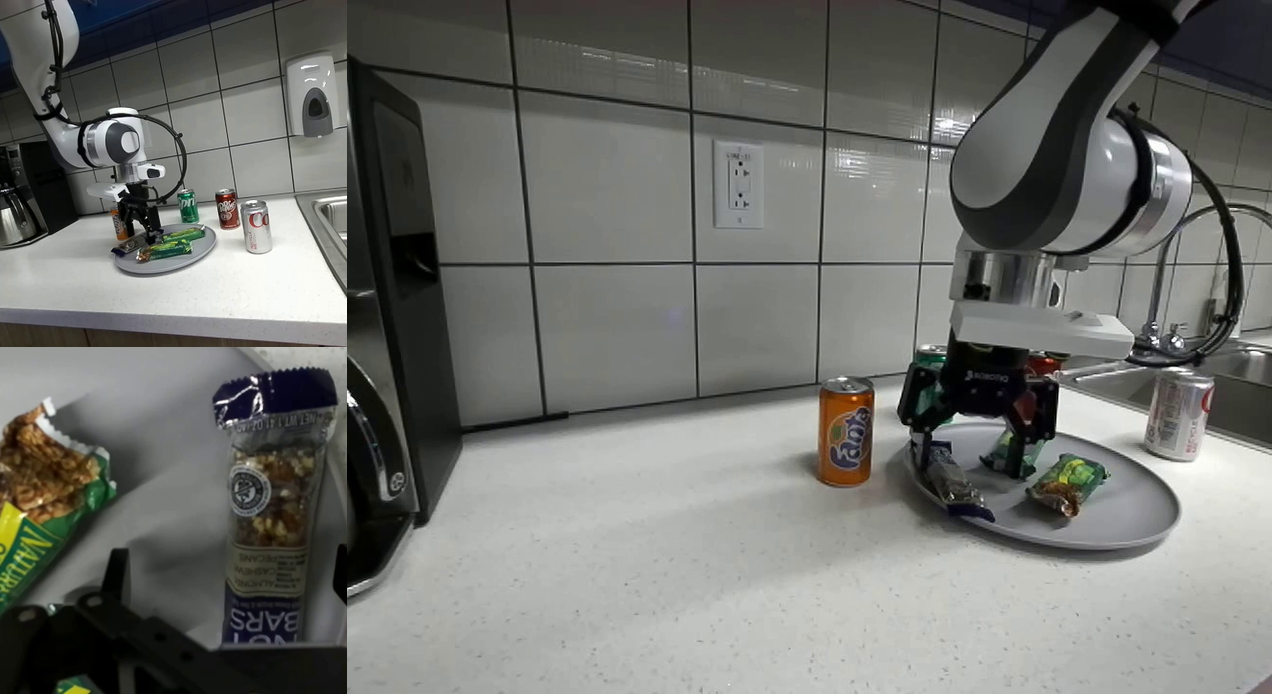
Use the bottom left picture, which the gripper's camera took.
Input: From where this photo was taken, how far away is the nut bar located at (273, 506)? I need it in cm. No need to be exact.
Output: 15 centimeters.
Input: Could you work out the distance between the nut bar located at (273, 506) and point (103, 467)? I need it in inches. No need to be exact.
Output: 3 inches.
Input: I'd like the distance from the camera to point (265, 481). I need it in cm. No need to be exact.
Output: 15 centimeters.
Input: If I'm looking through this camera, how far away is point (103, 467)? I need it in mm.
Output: 142 millimeters.
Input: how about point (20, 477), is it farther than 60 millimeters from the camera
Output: Yes.
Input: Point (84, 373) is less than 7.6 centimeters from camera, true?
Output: No.
